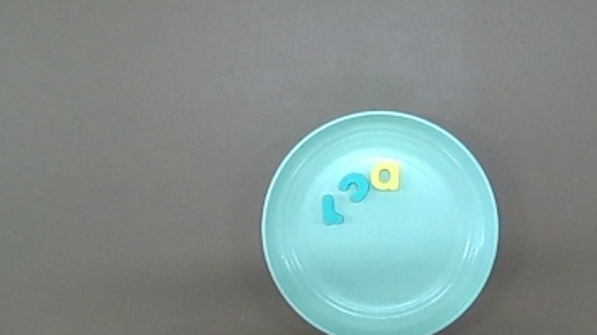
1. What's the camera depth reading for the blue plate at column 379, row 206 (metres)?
Maybe 0.542 m.
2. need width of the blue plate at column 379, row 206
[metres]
0.197 m
